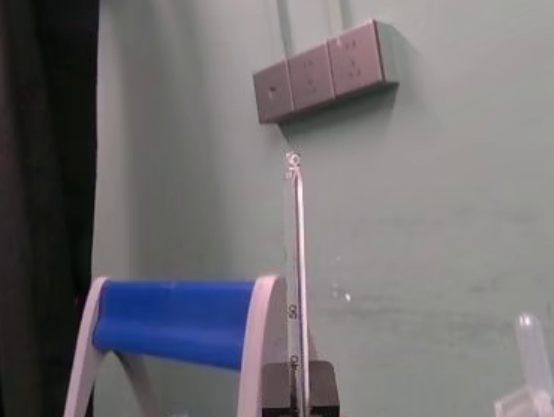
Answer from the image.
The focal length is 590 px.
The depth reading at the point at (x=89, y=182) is 132 centimetres.
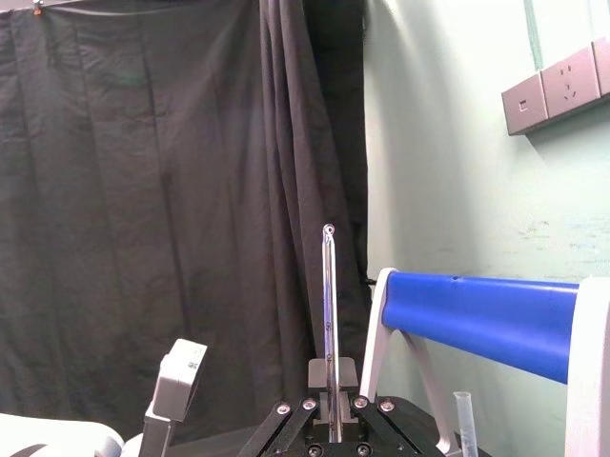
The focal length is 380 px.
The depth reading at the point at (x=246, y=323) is 116 centimetres.
